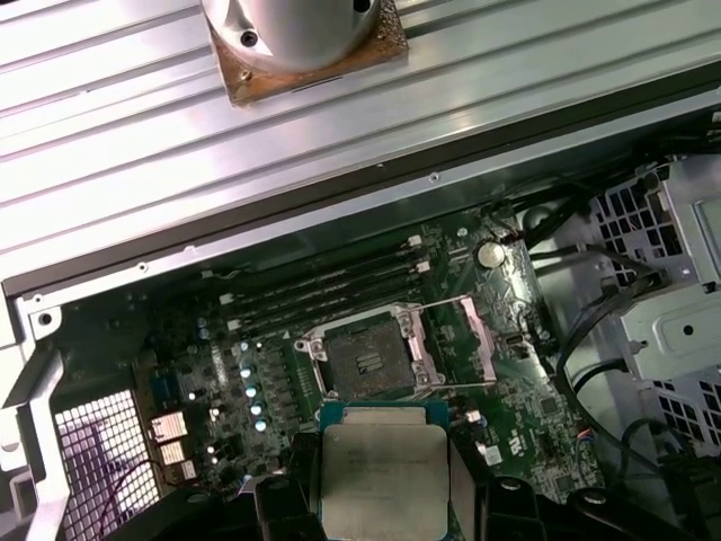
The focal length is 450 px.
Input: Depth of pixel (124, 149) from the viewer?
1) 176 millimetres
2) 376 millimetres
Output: 2)
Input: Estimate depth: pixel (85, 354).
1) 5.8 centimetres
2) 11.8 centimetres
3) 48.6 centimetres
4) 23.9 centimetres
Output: 4)
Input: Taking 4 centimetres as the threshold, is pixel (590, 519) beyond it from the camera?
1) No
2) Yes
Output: 2)
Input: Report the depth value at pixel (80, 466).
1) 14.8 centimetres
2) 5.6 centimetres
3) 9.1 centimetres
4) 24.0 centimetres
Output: 4)
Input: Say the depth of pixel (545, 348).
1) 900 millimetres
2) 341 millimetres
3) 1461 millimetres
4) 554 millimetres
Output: 2)
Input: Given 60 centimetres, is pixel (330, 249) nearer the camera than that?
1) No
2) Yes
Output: 2)
